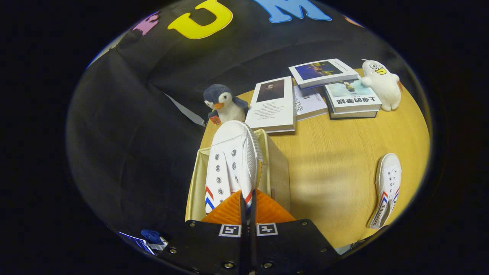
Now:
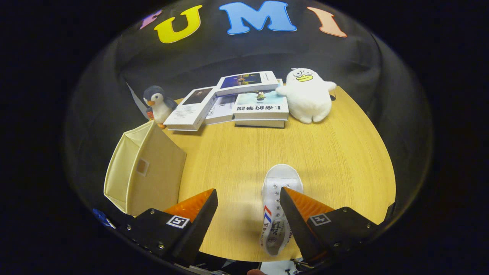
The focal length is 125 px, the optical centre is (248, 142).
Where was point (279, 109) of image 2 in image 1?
[374, 101]
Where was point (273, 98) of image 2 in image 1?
[361, 89]
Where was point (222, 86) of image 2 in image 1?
[303, 77]
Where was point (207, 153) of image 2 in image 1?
[315, 152]
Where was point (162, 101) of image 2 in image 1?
[232, 102]
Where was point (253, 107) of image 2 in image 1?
[352, 100]
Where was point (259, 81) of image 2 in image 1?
[338, 70]
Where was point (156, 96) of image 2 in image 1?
[225, 96]
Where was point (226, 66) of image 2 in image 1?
[280, 55]
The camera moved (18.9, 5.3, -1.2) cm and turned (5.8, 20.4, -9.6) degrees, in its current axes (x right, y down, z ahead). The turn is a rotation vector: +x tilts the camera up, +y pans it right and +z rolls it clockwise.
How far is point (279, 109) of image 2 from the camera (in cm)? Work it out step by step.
Same point in image 1: (374, 101)
Lens distortion: too large to triangulate
Depth ≈ 33.9 cm
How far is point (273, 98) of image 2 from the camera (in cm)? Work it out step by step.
Same point in image 1: (361, 89)
Lens distortion: too large to triangulate
Depth ≈ 37.8 cm
